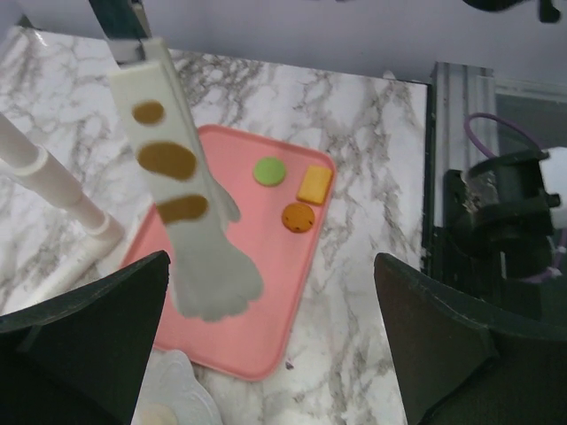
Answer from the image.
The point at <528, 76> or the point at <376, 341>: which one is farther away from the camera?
The point at <528, 76> is the farther one.
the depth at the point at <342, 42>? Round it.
It's 56 cm away.
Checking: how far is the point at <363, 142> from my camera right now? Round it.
Around 51 cm.
